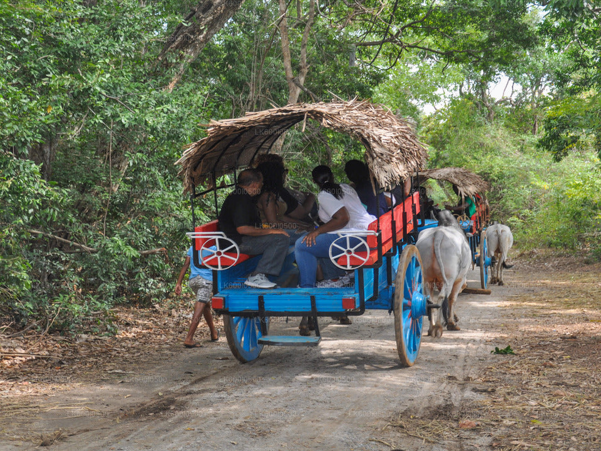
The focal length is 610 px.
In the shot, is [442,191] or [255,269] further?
[442,191]

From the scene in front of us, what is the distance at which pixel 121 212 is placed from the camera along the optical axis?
9742 mm

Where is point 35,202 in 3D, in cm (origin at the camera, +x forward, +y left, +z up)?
(680, 287, 25)

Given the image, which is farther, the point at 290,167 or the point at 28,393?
the point at 290,167

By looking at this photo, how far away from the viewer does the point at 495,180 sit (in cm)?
2750

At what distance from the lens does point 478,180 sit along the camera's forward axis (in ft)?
44.2

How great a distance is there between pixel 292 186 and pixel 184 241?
396 cm

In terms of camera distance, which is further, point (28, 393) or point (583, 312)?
point (583, 312)

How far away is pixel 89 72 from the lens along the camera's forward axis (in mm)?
7464

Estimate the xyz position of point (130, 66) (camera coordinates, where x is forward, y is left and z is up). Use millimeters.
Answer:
(8942, 2437, 2281)

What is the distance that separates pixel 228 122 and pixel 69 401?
2910 mm

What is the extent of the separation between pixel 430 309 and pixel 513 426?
2.90m

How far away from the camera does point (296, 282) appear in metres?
6.89

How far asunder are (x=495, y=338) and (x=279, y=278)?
3.17m

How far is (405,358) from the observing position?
6.25m

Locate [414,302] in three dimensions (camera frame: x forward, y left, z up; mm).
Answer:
(6713, -1264, -854)

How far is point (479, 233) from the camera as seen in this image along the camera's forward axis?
1349cm

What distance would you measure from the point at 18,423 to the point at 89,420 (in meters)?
0.53

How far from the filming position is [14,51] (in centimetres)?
740

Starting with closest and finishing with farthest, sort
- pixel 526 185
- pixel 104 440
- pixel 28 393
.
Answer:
pixel 104 440
pixel 28 393
pixel 526 185

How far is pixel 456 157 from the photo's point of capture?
28.6m

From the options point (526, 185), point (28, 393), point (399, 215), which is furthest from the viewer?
point (526, 185)

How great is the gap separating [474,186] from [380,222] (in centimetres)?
749
